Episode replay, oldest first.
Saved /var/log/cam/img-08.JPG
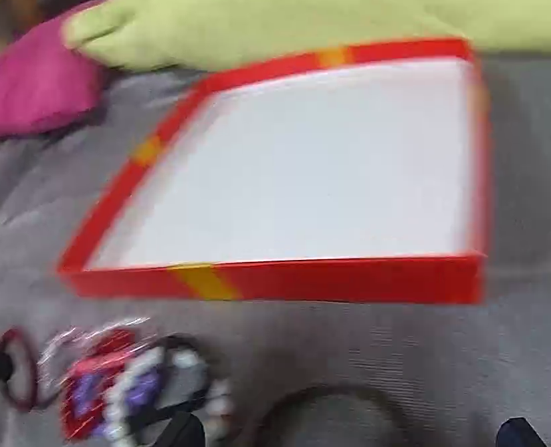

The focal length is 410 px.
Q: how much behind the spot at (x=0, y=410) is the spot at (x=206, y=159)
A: 10.0 centimeters
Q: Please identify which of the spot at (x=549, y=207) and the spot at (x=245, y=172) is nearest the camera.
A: the spot at (x=549, y=207)
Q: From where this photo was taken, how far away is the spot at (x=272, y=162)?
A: 28.7 centimeters
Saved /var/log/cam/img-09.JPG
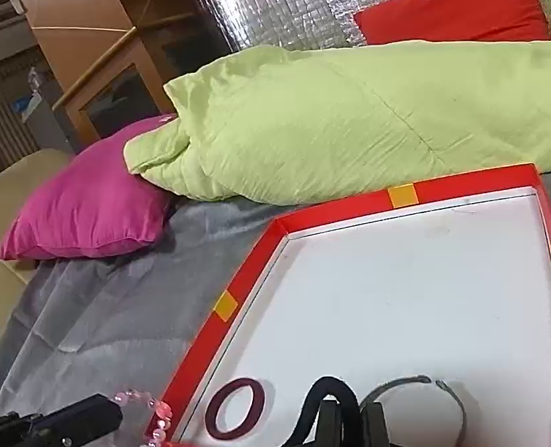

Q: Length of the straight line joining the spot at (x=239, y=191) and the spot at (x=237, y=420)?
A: 32.5 centimeters
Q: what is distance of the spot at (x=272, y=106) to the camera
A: 48.0 centimeters
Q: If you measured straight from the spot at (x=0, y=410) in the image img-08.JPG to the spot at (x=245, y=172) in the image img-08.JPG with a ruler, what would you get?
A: 25.3 centimeters
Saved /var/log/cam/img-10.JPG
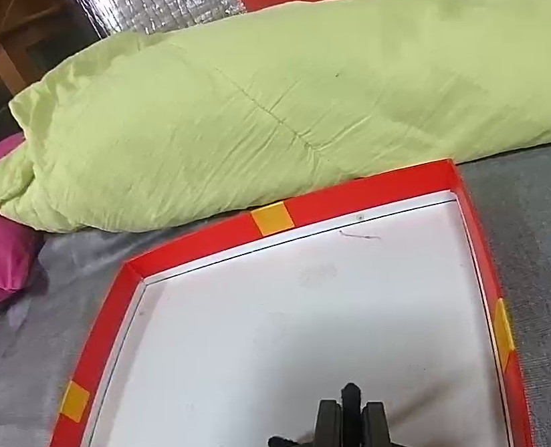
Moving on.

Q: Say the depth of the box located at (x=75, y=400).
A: 24.3 centimeters
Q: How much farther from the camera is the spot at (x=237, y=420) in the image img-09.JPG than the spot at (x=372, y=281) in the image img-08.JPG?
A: 9.7 centimeters
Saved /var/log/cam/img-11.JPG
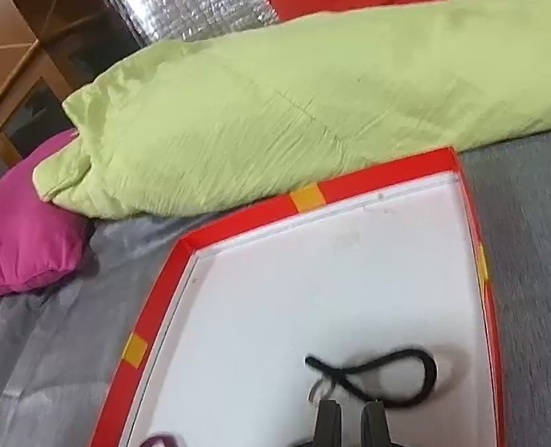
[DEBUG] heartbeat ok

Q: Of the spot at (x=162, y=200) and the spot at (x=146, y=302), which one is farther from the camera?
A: the spot at (x=162, y=200)
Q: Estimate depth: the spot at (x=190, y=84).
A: 42.0 centimeters
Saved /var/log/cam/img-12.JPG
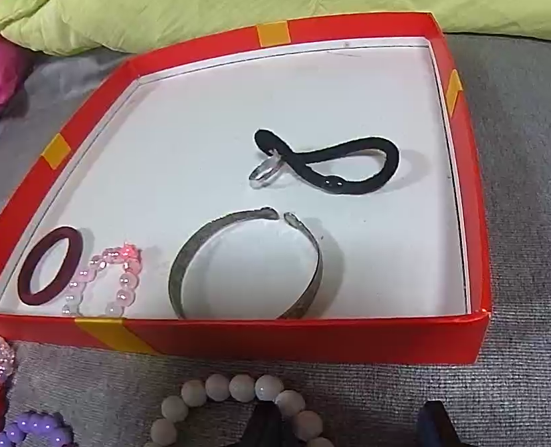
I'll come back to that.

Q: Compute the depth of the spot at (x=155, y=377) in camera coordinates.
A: 14.7 centimeters
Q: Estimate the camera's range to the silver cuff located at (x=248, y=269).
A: 16.4 centimeters
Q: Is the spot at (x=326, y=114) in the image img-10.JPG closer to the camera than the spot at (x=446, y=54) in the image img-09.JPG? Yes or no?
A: yes
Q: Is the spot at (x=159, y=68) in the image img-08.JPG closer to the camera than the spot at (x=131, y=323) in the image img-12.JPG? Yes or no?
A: no
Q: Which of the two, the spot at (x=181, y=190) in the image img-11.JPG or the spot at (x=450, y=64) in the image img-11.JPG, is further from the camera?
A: the spot at (x=181, y=190) in the image img-11.JPG
